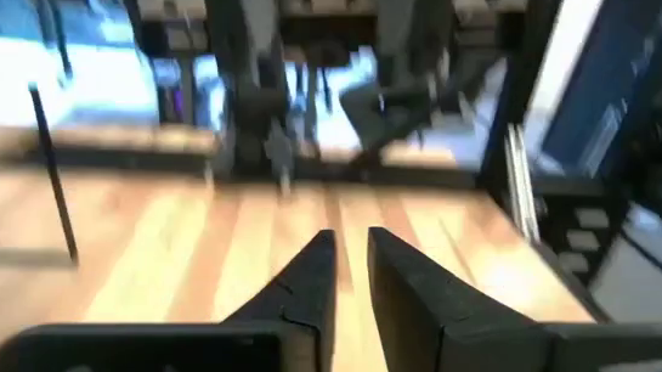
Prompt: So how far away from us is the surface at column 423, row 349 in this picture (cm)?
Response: 6.7 centimeters

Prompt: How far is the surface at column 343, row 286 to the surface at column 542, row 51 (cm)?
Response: 40.0 centimeters

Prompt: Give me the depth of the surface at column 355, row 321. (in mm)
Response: 358 millimeters

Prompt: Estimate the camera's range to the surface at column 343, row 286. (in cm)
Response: 40.0 centimeters

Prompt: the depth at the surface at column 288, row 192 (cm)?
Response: 56.0 centimeters

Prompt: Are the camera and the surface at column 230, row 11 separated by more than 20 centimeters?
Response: no

